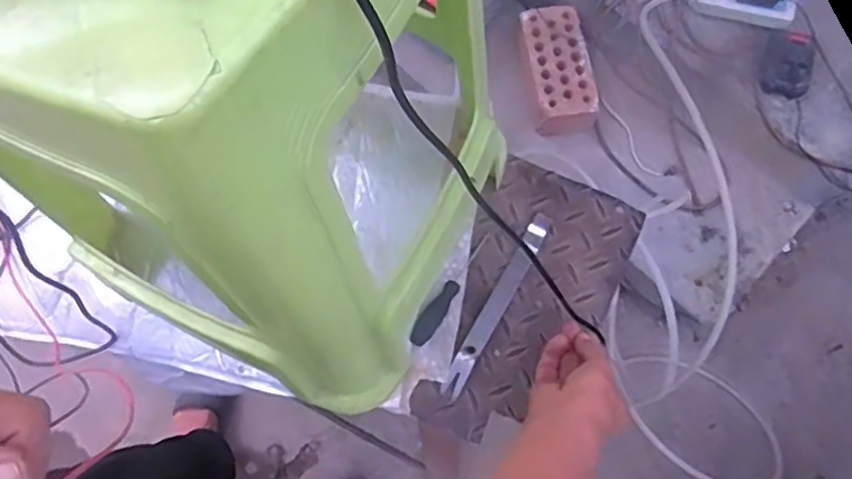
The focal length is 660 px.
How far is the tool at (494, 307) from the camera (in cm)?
71.1
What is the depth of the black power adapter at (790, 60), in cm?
114.5
